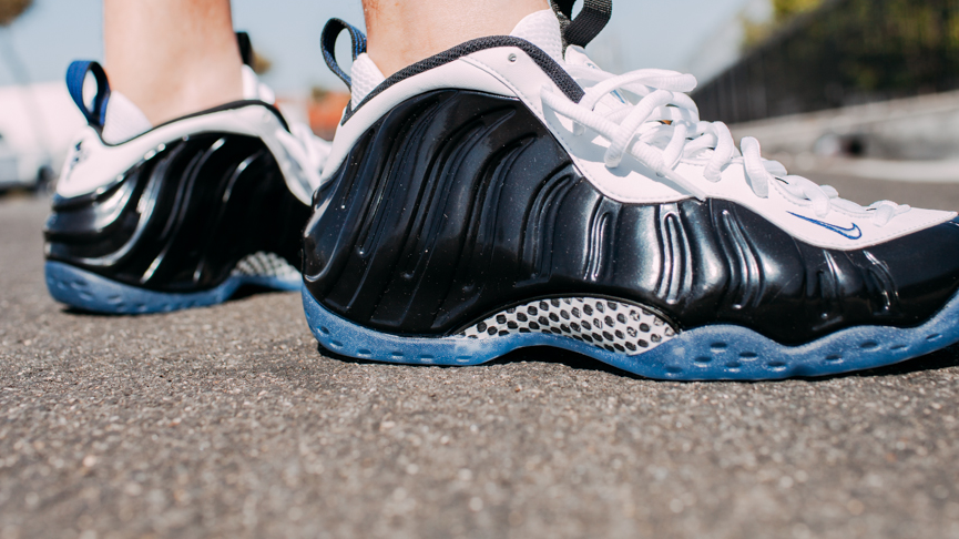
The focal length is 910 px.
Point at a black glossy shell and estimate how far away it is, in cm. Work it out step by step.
Pixel: (559, 234)
Edge pixels: (315, 206), (958, 284)
Span in the image = sqrt((958 - 315)**2 + (284 - 206)**2) = 648 px
Actual span ~ 28.9 cm
Distance from the camera = focal length * actual span / span in the image = 910 * 28.9 / 648 = 40.6 cm
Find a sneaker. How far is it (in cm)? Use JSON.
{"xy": [608, 225], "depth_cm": 39.7}
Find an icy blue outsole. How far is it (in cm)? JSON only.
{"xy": [691, 344], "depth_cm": 37.3}
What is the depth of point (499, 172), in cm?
41.4
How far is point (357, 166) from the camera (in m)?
0.43
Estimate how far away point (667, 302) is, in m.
0.38
